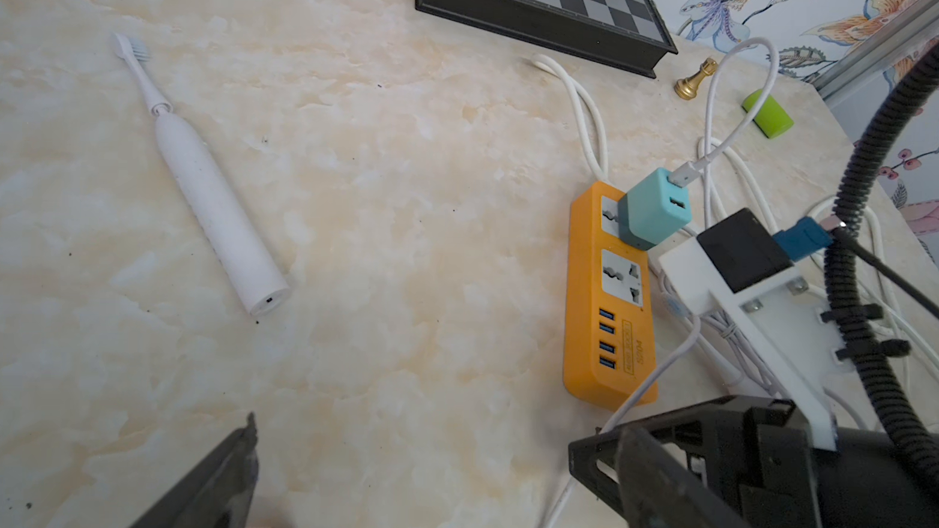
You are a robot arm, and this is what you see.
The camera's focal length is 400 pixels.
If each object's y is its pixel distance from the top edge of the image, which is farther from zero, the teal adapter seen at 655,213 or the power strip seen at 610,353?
the power strip
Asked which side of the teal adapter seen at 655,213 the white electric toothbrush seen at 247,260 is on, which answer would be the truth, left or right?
left
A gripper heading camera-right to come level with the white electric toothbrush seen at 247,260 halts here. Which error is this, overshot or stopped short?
overshot
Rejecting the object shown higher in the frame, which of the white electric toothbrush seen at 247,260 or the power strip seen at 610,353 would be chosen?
the power strip
